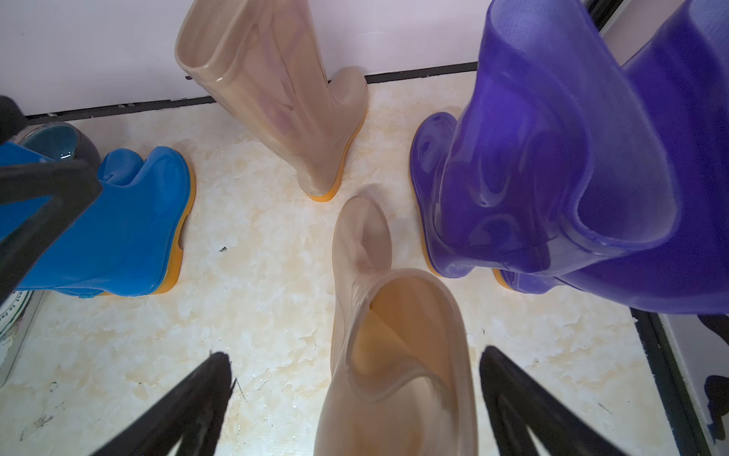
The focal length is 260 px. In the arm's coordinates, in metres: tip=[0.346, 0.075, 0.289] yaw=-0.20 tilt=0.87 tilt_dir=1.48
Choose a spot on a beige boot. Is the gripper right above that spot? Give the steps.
Beige boot: pixel (246, 48)
Where the gripper would land: (381, 342)
Error right in the image ≈ -0.084 m
Error up in the image ≈ 0.194 m
Image right, in the arm's axes = (cos(yaw), sin(yaw)) = (cos(-0.20), sin(-0.20)) = (0.980, -0.199)
Image up, in the arm's axes = (-sin(yaw), cos(yaw)) = (0.199, 0.980)
Move = error right × image right + error up × image up = -0.084 × (0.980, -0.199) + 0.194 × (0.199, 0.980) = (-0.044, 0.207) m
New position = tip + move = (0.346, 0.075) + (-0.044, 0.207) = (0.302, 0.282) m
Length of the move = √((-0.044)² + 0.207²) = 0.212 m
Lined up (within 0.02 m)? 0.212 ≥ 0.02, so no
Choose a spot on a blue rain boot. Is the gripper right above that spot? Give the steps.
Blue rain boot: pixel (117, 252)
Where the gripper would land: (381, 342)
Error right in the image ≈ -0.327 m
Error up in the image ≈ 0.097 m
Image right, in the arm's axes = (cos(yaw), sin(yaw)) = (cos(-0.20), sin(-0.20)) = (0.980, -0.199)
Image up, in the arm's axes = (-sin(yaw), cos(yaw)) = (0.199, 0.980)
Move = error right × image right + error up × image up = -0.327 × (0.980, -0.199) + 0.097 × (0.199, 0.980) = (-0.301, 0.160) m
New position = tip + move = (0.346, 0.075) + (-0.301, 0.160) = (0.045, 0.235) m
Length of the move = √((-0.301)² + 0.160²) = 0.341 m
Lined up (within 0.02 m)? 0.341 ≥ 0.02, so no
